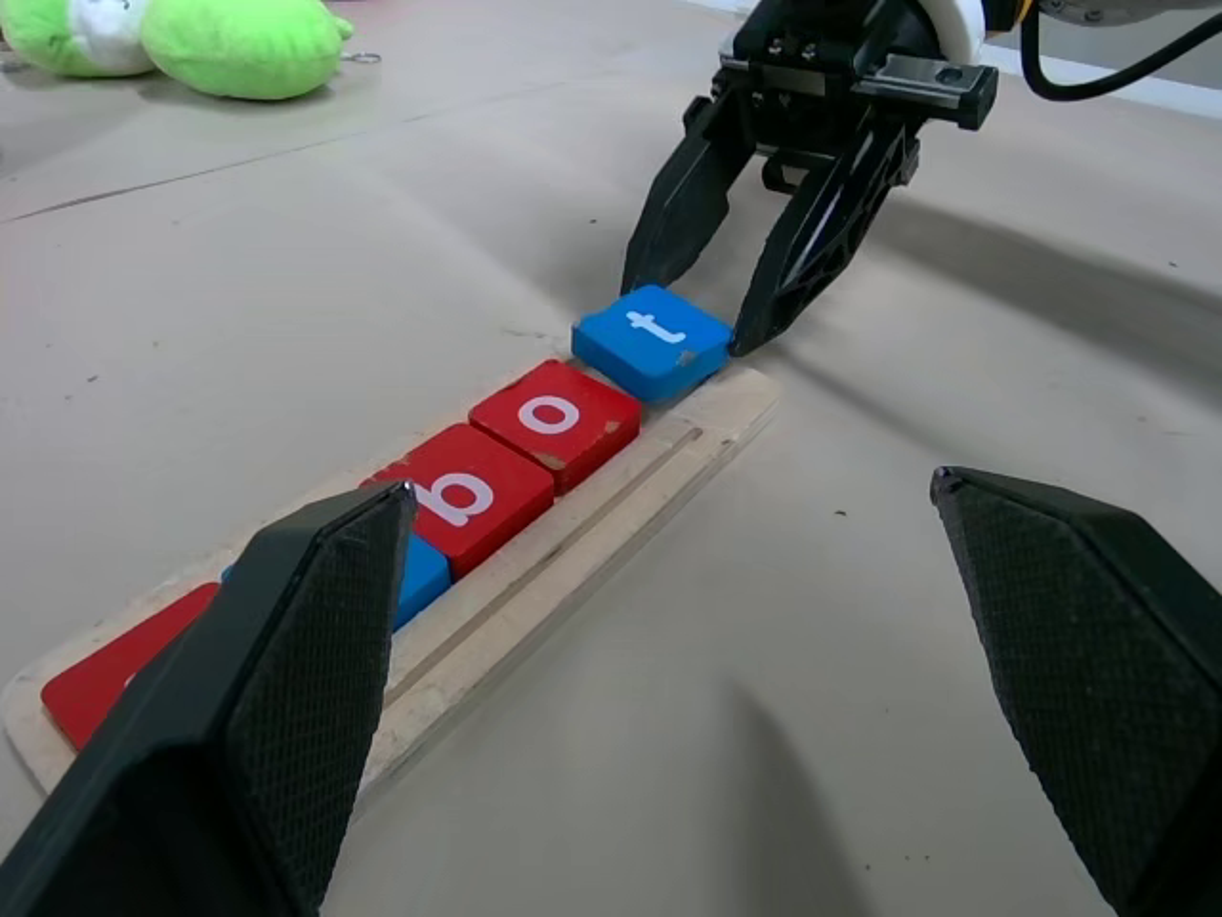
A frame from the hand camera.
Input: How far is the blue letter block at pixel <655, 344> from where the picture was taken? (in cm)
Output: Roughly 18.7 cm
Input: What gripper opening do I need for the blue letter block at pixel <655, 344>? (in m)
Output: Roughly 0.032 m
